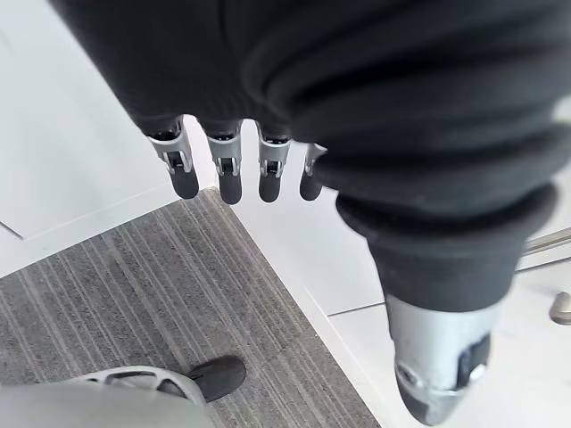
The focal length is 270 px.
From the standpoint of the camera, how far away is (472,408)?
0.349 meters

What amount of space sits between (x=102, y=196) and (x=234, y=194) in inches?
16.46

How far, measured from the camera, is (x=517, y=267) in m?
0.199

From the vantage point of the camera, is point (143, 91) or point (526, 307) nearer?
point (143, 91)

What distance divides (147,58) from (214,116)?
23 mm

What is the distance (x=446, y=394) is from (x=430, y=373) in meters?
0.015

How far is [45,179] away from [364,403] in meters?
0.733

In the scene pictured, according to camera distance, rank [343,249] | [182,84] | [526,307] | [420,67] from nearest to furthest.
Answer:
[420,67] → [182,84] → [526,307] → [343,249]

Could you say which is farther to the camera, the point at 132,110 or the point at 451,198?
the point at 132,110

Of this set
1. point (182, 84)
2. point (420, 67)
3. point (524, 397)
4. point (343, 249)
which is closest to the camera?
point (420, 67)

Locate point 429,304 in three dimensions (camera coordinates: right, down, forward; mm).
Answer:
(35, 21, 69)

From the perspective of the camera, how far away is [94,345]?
520 mm

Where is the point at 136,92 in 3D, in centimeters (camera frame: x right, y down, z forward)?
(-4.4, -3.6, 7.6)

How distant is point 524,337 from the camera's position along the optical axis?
0.760ft

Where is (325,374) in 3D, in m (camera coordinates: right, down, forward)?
(0.075, 0.349, 0.614)

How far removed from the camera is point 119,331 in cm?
54.1

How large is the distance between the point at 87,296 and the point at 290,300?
1.398ft

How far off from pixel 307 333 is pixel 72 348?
1.547 feet

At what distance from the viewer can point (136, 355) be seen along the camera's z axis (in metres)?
0.534

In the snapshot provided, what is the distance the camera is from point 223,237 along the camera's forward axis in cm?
67.4

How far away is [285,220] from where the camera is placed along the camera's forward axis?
52.7 cm

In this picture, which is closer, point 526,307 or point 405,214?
point 405,214

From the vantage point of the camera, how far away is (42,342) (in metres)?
0.499
